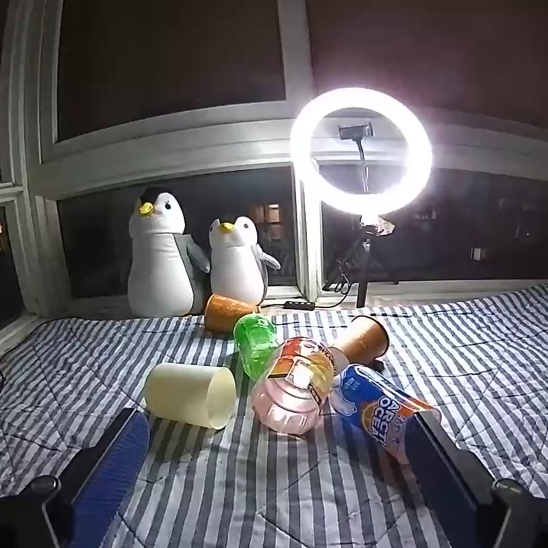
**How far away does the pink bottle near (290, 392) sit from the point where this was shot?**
36.6cm

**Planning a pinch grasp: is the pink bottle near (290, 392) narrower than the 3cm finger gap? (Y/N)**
N

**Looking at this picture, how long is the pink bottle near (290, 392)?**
11.7cm

